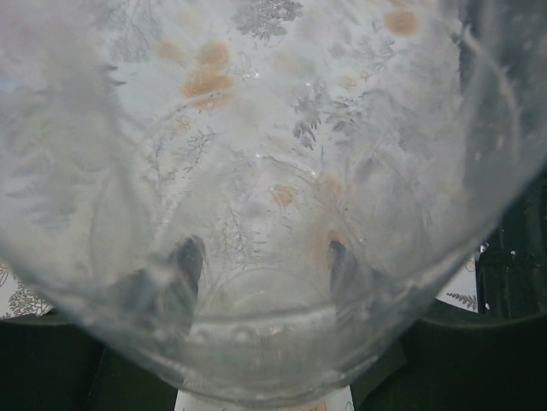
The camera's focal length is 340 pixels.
- the spot at pixel (32, 253) vs the spot at pixel (124, 138) farther: the spot at pixel (124, 138)
- the spot at pixel (91, 98) camera range: 0.277 m
- the spot at pixel (528, 137) z distance from camera: 0.318 m
- direct distance the spot at pixel (91, 98)–the spot at pixel (124, 138): 0.049 m
- the spot at pixel (211, 148) distance to camera: 0.268 m
- closer to camera (the spot at pixel (156, 160) vs the spot at pixel (481, 103)): the spot at pixel (156, 160)
- line length the spot at pixel (156, 160) to the spot at pixel (32, 253): 0.108 m
